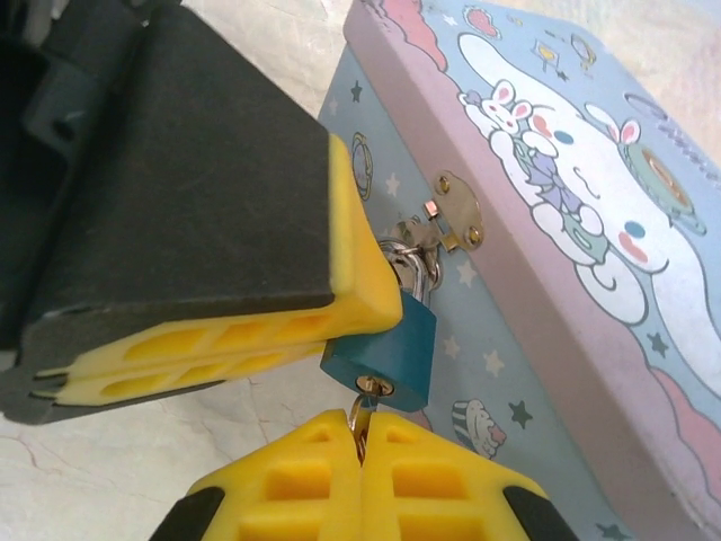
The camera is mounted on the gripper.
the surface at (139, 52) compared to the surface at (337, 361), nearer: The surface at (139, 52).
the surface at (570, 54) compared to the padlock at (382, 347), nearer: The padlock at (382, 347).
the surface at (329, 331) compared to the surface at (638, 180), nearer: The surface at (329, 331).
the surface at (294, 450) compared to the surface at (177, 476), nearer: The surface at (294, 450).
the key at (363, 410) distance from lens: 91 mm.
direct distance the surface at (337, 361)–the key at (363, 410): 11 mm.
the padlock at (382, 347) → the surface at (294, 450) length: 28 mm.
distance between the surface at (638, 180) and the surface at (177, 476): 181 mm.
